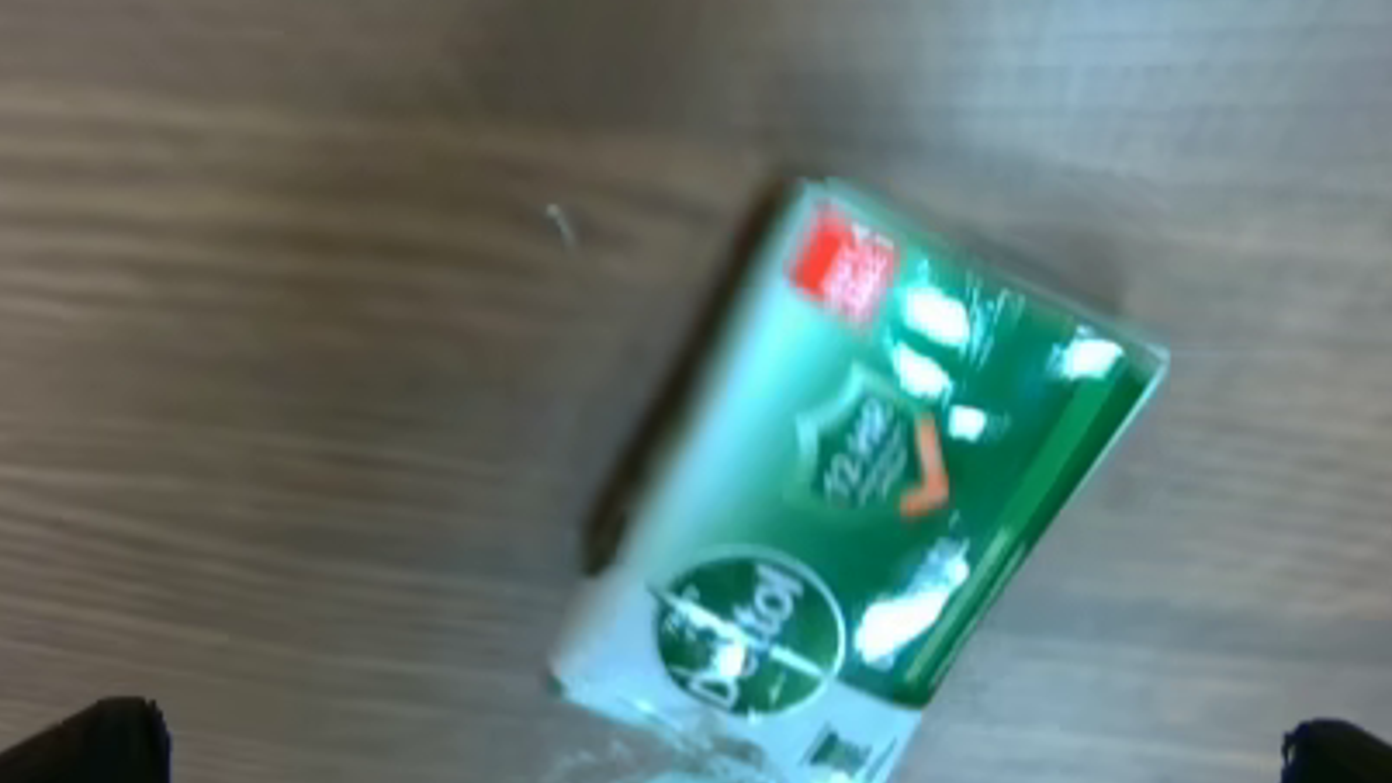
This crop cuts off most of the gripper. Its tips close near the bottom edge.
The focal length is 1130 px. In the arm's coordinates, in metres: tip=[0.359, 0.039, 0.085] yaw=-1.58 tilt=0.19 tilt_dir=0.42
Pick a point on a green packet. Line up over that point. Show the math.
Green packet: pixel (908, 407)
Going straight down, the gripper lands at: (761, 477)
Gap right in the image: about 0.019 m
Gap up in the image: about 0.011 m
Image right, in the arm's axes = (cos(yaw), sin(yaw)) = (cos(-1.58), sin(-1.58)) = (-0.009, -1.000)
Image up, in the arm's axes = (-sin(yaw), cos(yaw)) = (1.000, -0.009)
Move = gap right * image right + gap up * image up = 0.019 * (-0.009, -1.000) + 0.011 * (1.000, -0.009) = (0.011, -0.019) m
Target = tip + move = (0.359, 0.039) + (0.011, -0.019) = (0.370, 0.020) m
Distance to move = sqrt(0.011^2 + (-0.019)^2) = 0.022 m
Lined up to begin with (within 0.02 m)? 0.022 >= 0.02, so no
